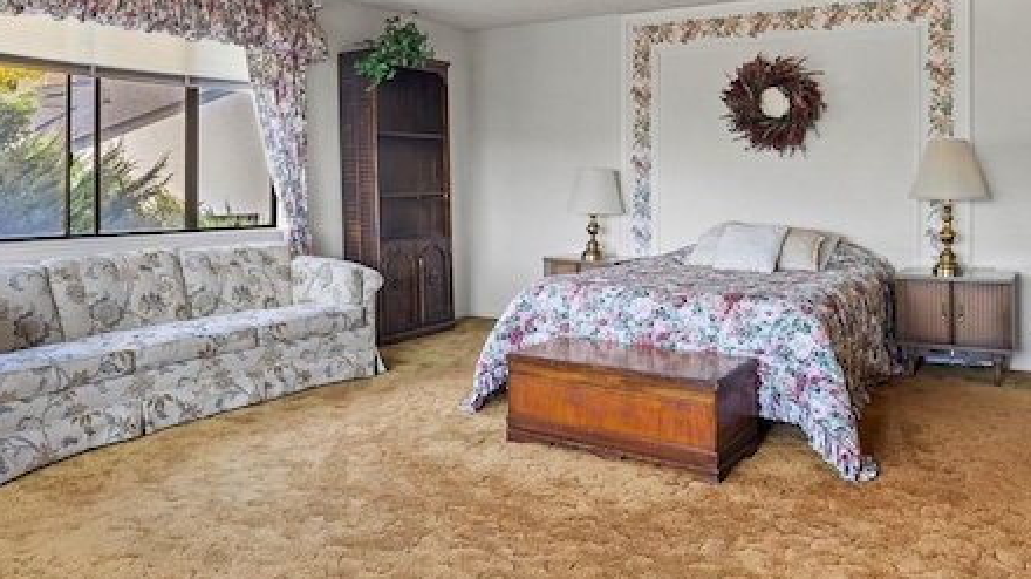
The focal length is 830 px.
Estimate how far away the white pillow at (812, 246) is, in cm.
490.2
